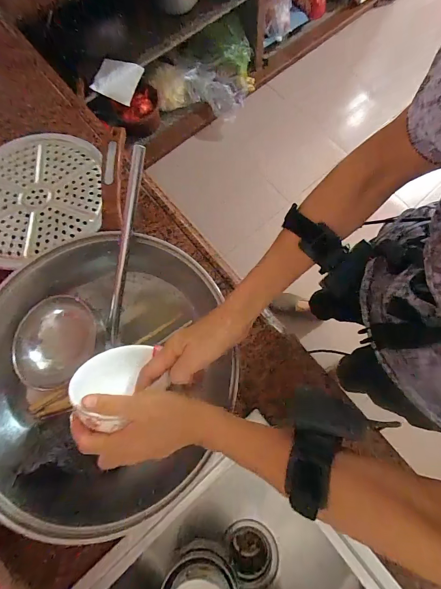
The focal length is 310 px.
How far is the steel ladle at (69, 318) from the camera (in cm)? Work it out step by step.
Endpoints: (144, 157), (12, 362)
Real span: about 34.0 cm
Apparent span = sqrt((144 - 12)^2 + (362 - 157)^2) = 244 px
Depth = focal length * real span / apparent span = 310 * 34.0 / 244 = 43.2 cm
